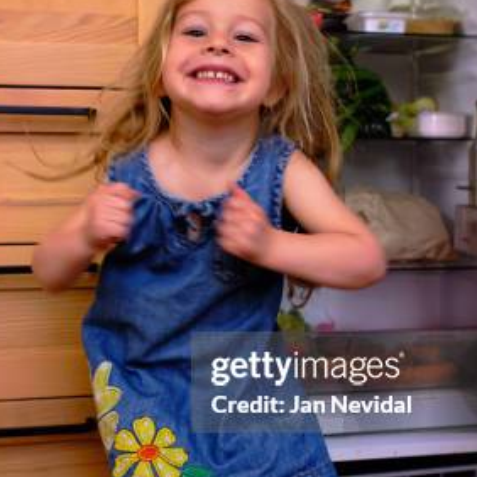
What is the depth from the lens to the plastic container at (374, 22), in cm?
163.5
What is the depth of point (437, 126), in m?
1.670
